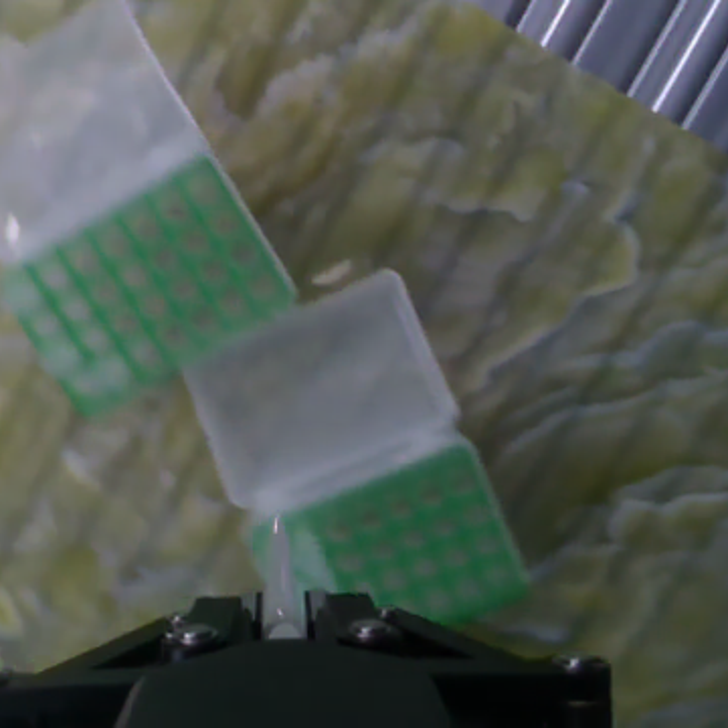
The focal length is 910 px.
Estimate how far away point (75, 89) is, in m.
0.554
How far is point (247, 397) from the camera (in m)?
0.582
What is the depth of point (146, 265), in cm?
44.0
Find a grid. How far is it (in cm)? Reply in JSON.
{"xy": [164, 280], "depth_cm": 44.1}
